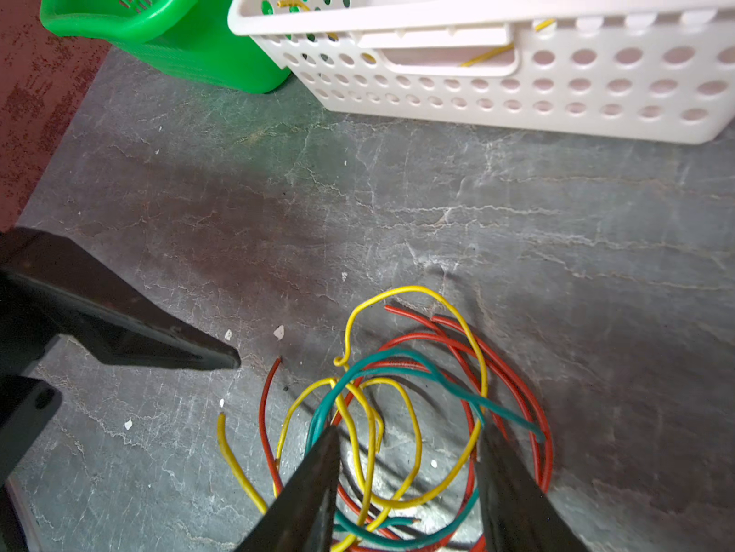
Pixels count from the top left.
Wrist camera up/down from the gripper axis toward the white slotted plastic basket located at 650,70 = up
the green basket located at 175,35 lateral side vs the fingertips = left
the green basket located at 175,35 depth (from camera) (cm) = 20
the white slotted plastic basket located at 650,70 horizontal side vs hand = right
gripper approach distance the white slotted plastic basket located at 650,70 (cm) = 7
